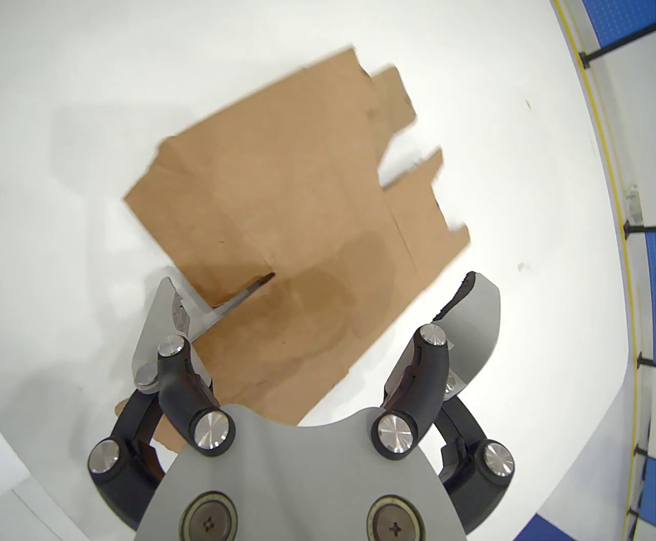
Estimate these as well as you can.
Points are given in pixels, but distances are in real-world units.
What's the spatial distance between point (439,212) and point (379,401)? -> 0.143 m
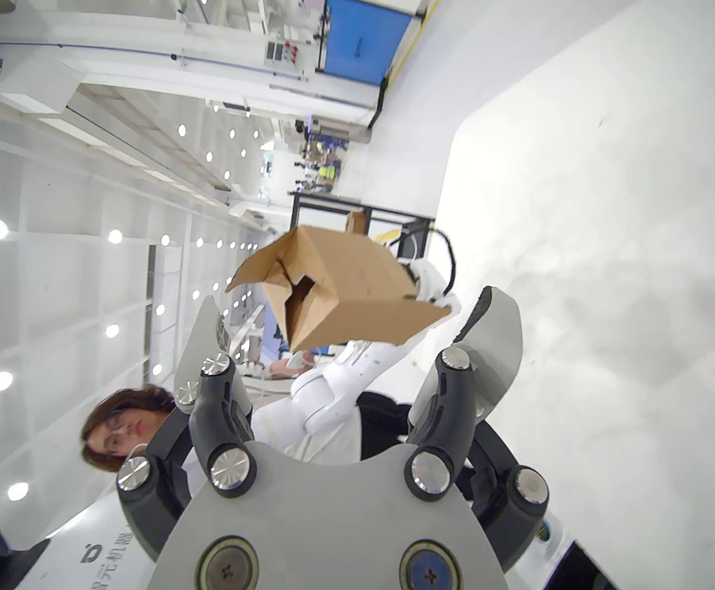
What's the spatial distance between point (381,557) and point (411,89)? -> 3.808 m
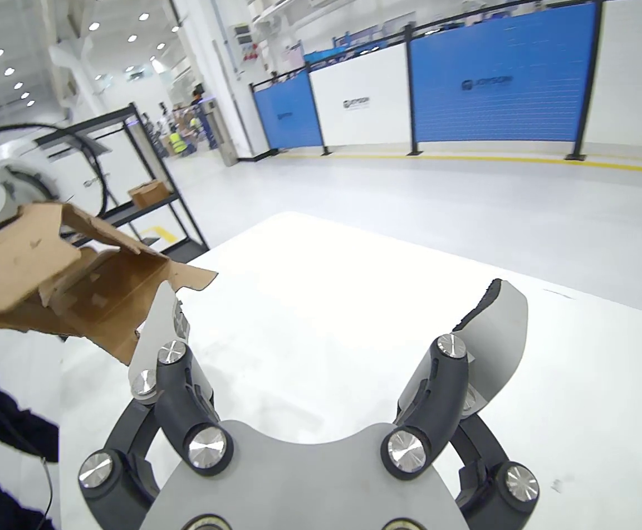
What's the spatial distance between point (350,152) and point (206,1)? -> 2.480 m
